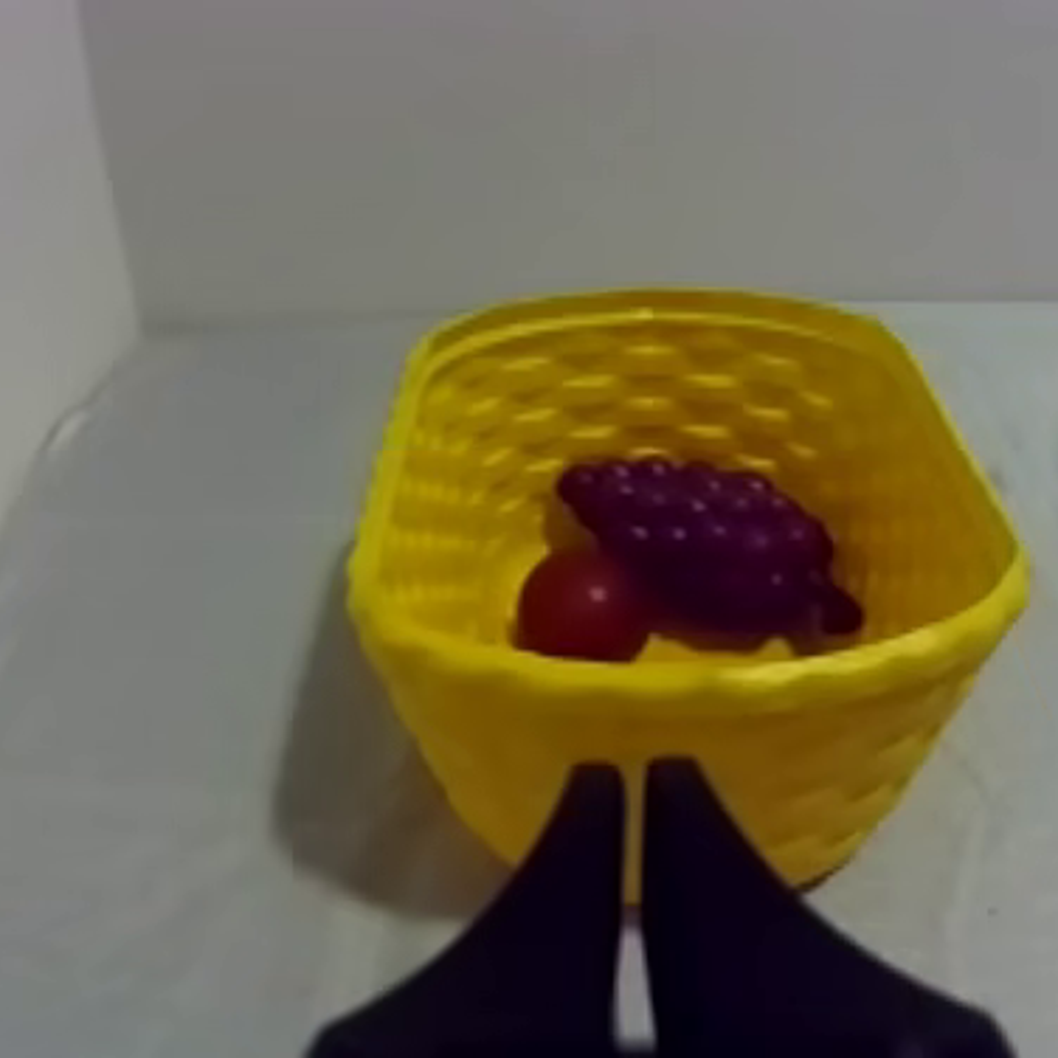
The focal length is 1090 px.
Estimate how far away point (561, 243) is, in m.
0.682
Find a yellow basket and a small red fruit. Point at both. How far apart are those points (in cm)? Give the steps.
Yellow basket: pixel (735, 381), depth ~ 44.6 cm
Small red fruit: pixel (583, 617), depth ~ 38.8 cm
Gap across the image ~ 11.2 cm
Depth gap = 44.6 - 38.8 = 5.8 cm
Distance = sqrt(gap across the image**2 + depth gap**2) = sqrt(11.2**2 + 5.8**2) = 12.6 cm
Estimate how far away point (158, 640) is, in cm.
45.0
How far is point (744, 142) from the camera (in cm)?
63.8
